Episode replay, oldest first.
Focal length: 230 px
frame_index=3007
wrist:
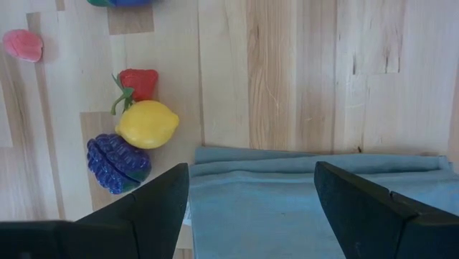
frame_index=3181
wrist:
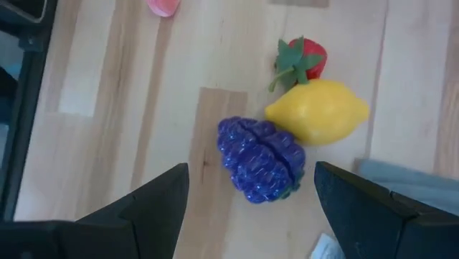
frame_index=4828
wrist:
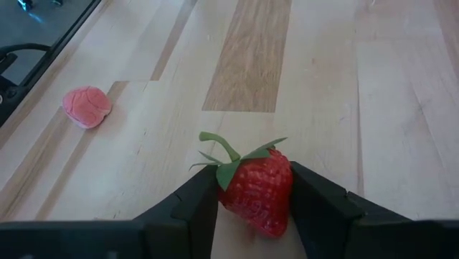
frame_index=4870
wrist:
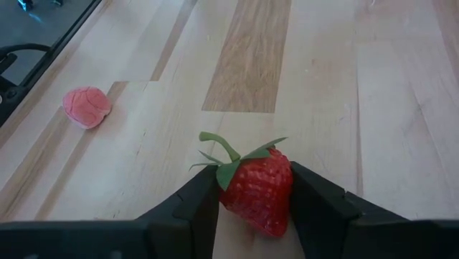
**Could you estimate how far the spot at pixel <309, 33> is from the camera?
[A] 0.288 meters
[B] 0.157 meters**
B

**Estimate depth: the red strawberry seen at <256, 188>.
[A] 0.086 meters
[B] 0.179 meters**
A

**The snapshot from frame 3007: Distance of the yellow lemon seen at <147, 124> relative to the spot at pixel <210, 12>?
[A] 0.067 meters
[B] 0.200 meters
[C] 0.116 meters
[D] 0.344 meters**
C

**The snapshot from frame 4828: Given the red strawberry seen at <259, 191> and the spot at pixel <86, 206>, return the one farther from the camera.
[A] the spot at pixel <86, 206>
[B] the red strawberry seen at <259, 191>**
A

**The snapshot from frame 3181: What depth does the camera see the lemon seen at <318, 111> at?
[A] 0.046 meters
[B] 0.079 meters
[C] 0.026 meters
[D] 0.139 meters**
D

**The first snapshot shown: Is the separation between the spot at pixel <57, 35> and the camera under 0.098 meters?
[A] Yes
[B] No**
B

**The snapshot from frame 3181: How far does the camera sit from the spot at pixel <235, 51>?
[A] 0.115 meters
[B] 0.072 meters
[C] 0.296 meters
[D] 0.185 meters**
D

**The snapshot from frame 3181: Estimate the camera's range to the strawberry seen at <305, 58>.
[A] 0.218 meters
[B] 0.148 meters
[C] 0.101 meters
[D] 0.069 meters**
B

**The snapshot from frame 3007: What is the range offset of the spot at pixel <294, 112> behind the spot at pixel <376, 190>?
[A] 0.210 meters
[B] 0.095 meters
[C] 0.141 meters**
C

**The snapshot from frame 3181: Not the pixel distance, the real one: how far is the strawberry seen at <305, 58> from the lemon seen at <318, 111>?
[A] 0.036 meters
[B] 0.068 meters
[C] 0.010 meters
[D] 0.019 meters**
A

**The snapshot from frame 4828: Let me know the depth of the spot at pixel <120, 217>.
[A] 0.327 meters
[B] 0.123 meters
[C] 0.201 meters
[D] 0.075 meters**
B

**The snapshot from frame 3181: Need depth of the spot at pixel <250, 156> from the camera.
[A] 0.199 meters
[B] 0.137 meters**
B

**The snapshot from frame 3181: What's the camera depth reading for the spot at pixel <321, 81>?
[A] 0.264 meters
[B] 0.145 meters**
B

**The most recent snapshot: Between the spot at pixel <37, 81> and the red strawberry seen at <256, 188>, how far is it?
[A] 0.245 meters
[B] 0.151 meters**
A

